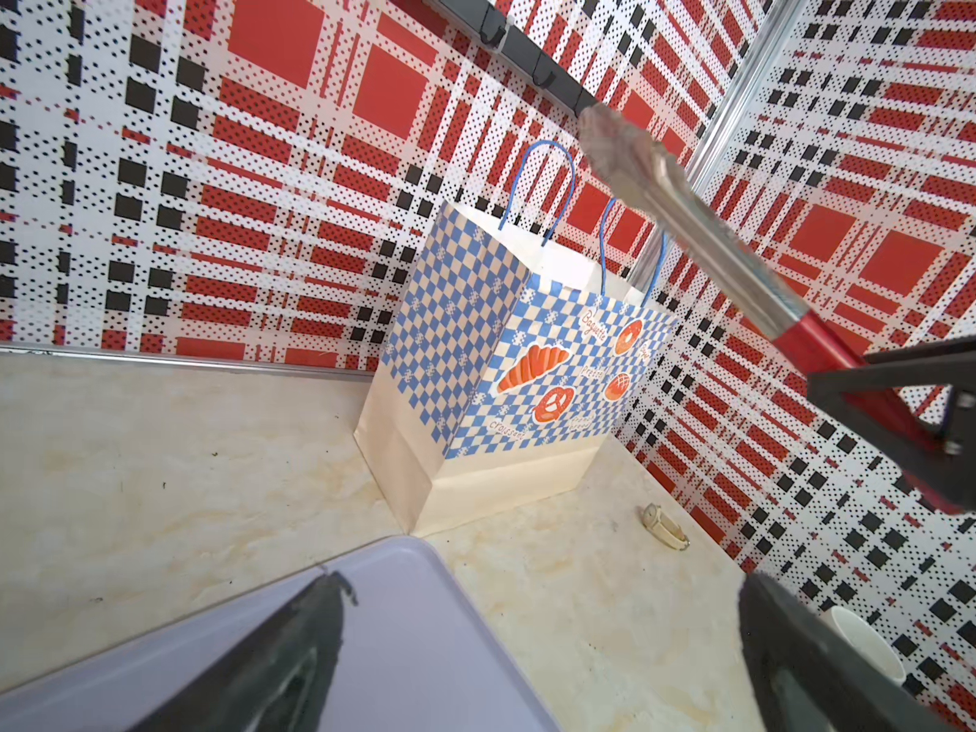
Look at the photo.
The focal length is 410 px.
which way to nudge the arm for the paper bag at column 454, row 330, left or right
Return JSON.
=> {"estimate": "left"}
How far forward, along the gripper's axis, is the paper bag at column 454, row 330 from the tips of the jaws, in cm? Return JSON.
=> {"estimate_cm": 28.5}
